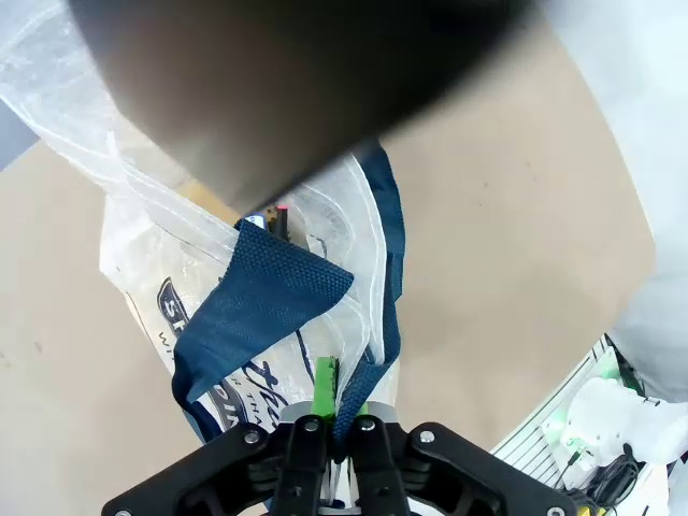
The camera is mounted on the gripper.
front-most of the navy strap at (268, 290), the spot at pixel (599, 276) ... The navy strap at (268, 290)
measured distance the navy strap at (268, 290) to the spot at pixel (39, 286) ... 34.9 centimeters
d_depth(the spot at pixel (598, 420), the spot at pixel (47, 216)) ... 30.7 centimeters
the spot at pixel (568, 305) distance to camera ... 48.6 centimeters
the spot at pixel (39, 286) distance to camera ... 31.2 centimeters
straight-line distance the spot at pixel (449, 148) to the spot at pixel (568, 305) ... 27.3 centimeters
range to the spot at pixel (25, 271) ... 30.6 centimeters
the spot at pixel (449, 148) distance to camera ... 43.3 centimeters
